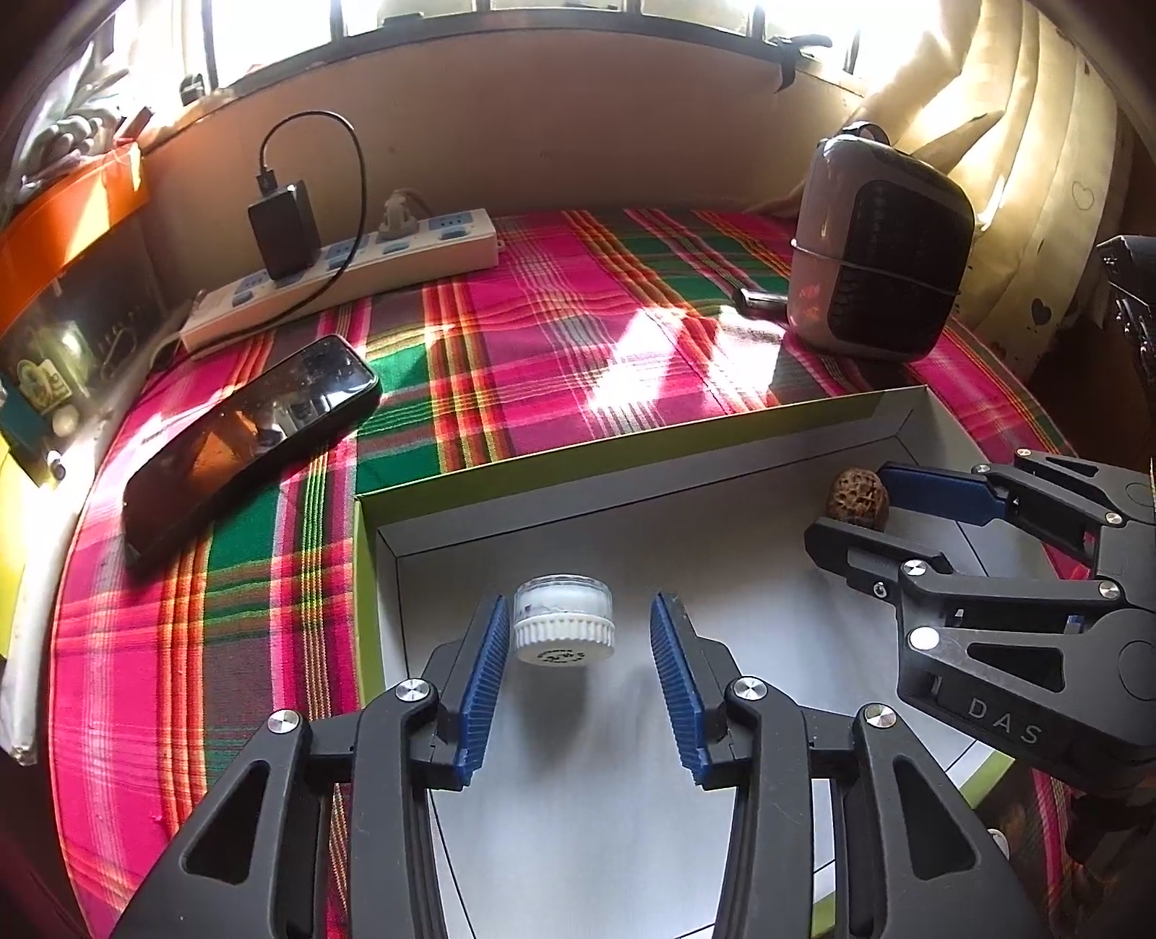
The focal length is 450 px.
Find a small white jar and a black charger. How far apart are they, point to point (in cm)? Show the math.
Small white jar: pixel (564, 620), depth ≈ 10.5 cm
Black charger: pixel (284, 230), depth ≈ 21.8 cm
Offset across the image ≈ 29.1 cm
Depth offset = 21.8 - 10.5 = 11.3 cm
Distance = sqrt(offset across the image^2 + depth offset^2) = sqrt(29.1^2 + 11.3^2) = 31.2 cm
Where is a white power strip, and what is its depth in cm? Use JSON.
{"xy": [347, 279], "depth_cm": 24.7}
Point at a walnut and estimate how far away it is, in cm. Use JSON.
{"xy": [858, 500], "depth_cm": 13.5}
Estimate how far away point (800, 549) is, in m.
0.148
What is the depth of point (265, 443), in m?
0.164
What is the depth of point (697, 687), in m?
0.078
